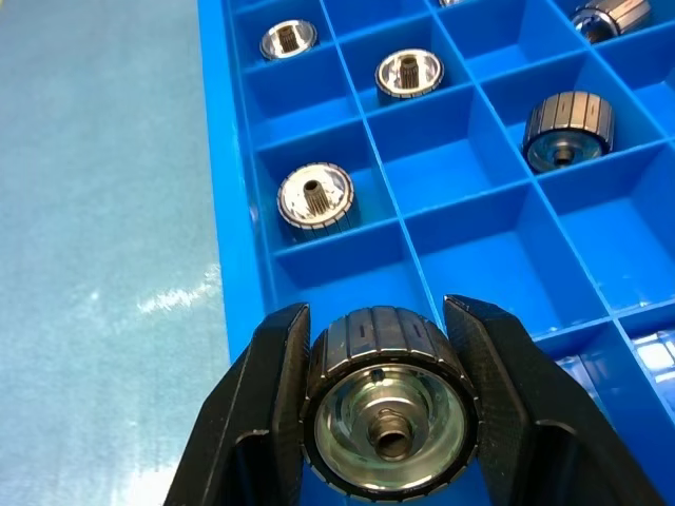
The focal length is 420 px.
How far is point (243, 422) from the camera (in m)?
0.064
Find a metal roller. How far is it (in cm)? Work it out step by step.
Pixel: (390, 415)
Opposite edges: (304, 404), (478, 404)
Apparent size = 478 - 304 = 174 px
True size ≈ 3.4 cm
Distance from the camera = focal length · true size / apparent size = 420 · 3.4 / 174 = 8.2 cm
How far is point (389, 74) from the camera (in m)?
0.206
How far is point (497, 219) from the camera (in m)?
0.169
